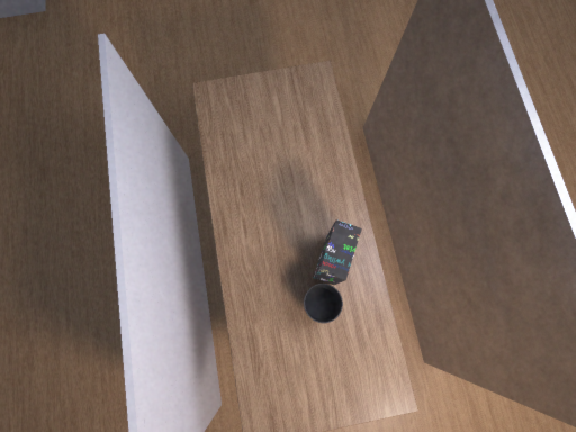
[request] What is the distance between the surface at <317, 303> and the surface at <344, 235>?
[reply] 311 millimeters
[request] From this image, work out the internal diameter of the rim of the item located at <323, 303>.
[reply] 113 millimeters
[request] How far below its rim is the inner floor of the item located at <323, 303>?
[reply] 99 millimeters
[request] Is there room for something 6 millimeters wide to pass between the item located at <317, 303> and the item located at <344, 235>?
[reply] yes
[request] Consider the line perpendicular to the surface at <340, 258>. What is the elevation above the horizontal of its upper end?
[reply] 90 degrees
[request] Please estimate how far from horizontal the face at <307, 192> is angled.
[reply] 0 degrees
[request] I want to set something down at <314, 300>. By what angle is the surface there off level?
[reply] 0 degrees
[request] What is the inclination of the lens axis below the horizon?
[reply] 76 degrees
